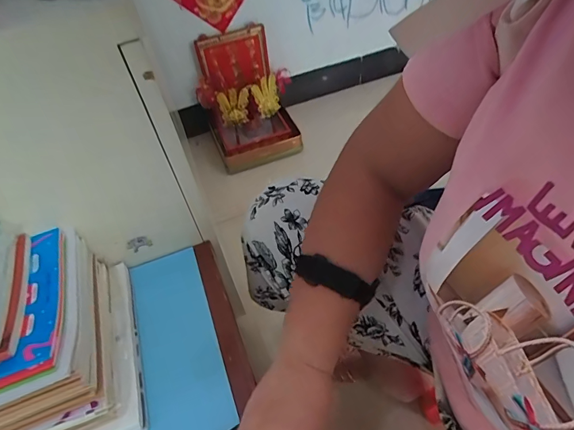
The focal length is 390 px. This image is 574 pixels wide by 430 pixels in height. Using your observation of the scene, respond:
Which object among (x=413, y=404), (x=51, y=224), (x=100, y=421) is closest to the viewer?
(x=100, y=421)

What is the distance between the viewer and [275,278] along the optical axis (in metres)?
0.487

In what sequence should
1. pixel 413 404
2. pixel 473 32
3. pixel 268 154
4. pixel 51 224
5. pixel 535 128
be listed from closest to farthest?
pixel 535 128 < pixel 473 32 < pixel 51 224 < pixel 413 404 < pixel 268 154

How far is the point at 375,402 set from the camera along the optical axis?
663 mm

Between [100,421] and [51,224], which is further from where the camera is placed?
[51,224]

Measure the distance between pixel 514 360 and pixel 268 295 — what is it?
0.432 m

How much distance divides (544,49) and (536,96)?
2.3cm

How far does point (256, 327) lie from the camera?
79.2 cm

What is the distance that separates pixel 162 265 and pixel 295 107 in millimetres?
834

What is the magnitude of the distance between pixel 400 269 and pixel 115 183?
364mm

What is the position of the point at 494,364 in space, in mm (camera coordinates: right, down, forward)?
(118, 85, 221)

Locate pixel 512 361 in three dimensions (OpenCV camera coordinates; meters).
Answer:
(0.123, 0.080, 0.212)

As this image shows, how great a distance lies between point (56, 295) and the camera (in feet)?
1.293

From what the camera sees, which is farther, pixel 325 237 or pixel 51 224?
pixel 51 224

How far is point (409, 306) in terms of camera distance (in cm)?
45.3

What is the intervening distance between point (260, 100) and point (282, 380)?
90.2 centimetres

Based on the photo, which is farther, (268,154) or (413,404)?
(268,154)

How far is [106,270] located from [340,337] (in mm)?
321

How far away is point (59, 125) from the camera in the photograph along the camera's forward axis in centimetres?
38.5

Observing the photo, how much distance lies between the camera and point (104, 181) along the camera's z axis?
477 mm

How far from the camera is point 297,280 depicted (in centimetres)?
37.5

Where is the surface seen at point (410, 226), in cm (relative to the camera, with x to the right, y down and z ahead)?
(14.8, 1.3, 46.5)

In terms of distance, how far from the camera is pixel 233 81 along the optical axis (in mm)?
1197
